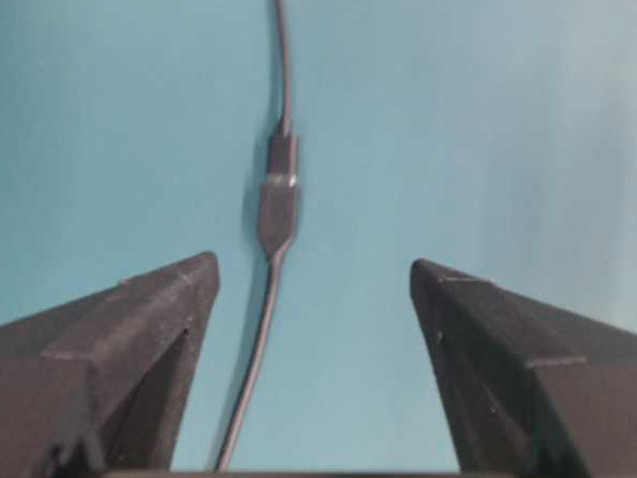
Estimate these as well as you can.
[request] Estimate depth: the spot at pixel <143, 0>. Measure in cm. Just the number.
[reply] 30.0
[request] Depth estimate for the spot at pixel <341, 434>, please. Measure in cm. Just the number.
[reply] 32.7
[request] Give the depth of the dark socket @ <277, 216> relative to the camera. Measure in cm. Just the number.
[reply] 31.4
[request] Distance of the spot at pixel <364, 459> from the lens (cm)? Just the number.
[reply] 32.9
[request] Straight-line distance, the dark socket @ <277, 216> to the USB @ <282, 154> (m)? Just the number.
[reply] 0.029
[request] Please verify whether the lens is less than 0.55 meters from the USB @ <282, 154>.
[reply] yes
